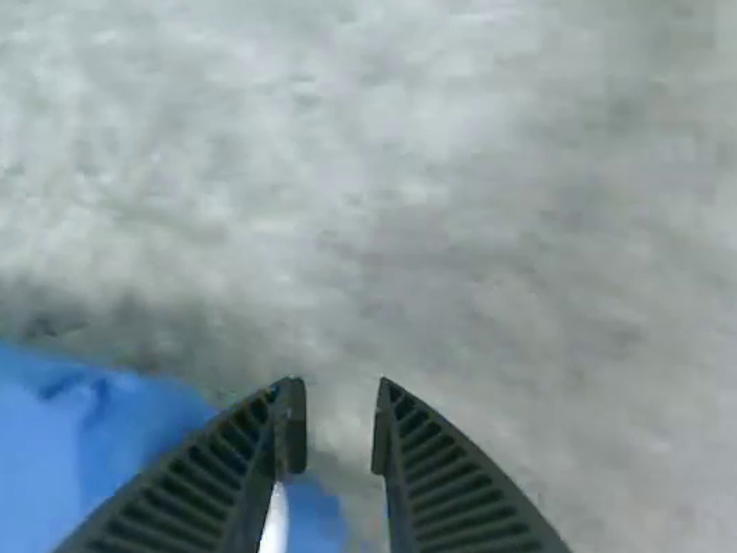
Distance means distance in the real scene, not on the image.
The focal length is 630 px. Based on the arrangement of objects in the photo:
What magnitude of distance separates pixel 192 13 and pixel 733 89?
0.426 feet

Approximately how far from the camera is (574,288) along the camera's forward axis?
162 mm

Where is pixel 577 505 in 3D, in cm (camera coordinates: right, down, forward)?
(5.5, 6.0, 17.0)

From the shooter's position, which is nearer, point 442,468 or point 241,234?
point 442,468

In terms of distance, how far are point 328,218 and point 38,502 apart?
95 mm

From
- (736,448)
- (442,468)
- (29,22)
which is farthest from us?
(736,448)

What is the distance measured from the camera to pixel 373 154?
15.0 centimetres

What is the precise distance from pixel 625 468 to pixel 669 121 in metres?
0.09

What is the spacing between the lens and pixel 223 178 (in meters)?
0.15

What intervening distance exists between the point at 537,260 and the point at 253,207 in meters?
0.07

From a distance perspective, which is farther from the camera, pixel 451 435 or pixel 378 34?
pixel 378 34

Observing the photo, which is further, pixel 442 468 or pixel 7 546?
pixel 7 546

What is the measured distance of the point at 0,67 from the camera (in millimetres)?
137

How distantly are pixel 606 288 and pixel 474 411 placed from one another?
0.04 metres

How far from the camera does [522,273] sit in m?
0.16

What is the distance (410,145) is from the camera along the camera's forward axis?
151 millimetres

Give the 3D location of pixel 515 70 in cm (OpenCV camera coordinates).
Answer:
(3.4, -4.9, 15.2)

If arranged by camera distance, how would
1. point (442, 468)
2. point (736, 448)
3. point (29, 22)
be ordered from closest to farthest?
point (442, 468), point (29, 22), point (736, 448)

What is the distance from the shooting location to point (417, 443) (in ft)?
0.37

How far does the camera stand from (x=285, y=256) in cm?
15.1

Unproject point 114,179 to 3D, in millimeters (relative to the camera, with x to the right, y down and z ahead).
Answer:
(-58, -22, 143)

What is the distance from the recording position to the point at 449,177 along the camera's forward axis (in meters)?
0.15

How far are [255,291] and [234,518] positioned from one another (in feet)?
0.22
